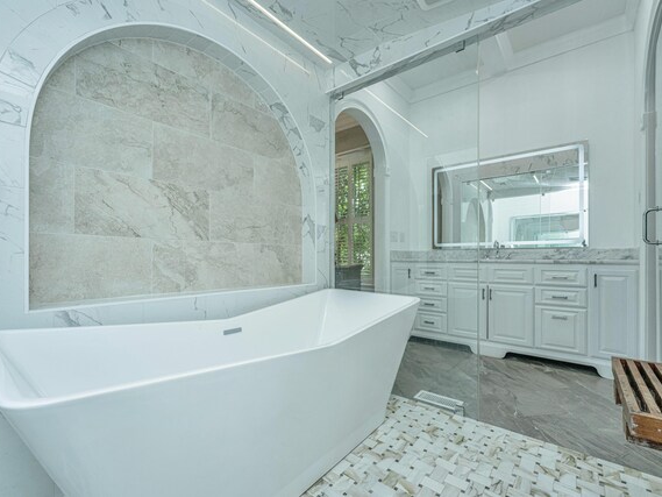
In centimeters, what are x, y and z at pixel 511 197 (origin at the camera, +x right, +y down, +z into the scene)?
(181, -51, 314)

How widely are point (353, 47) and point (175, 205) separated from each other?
179 centimetres

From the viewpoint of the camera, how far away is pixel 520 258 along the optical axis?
2.84m

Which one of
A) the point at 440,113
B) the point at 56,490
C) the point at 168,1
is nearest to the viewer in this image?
the point at 56,490

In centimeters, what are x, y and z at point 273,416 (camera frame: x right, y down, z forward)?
(-19, 55, 108)

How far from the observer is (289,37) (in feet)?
7.74

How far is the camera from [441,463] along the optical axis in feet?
4.97

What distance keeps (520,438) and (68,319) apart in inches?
88.7

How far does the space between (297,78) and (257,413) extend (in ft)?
7.68

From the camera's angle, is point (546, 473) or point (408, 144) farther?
point (408, 144)

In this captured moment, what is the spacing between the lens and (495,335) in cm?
291

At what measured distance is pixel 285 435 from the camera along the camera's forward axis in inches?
45.9

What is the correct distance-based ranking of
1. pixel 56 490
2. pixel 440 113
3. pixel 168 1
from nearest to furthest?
pixel 56 490 < pixel 168 1 < pixel 440 113

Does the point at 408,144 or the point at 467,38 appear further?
the point at 408,144

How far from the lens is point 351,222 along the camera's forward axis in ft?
9.02

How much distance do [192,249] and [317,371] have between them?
1.16 meters

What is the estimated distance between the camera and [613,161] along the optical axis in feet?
8.59

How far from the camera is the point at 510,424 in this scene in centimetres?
184

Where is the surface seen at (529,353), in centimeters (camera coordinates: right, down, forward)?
(175, 92, 275)

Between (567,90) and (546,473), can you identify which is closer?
(546,473)

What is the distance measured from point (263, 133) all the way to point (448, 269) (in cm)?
166

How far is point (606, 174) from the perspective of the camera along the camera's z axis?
104 inches

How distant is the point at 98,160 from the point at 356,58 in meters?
1.98
